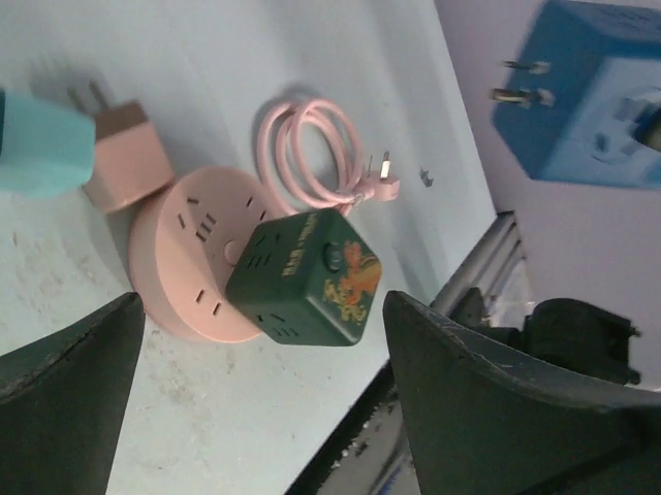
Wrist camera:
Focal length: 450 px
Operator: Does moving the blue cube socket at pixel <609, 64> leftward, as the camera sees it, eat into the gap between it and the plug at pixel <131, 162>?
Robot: yes
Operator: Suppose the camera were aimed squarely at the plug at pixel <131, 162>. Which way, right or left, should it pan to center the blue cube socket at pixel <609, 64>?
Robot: right
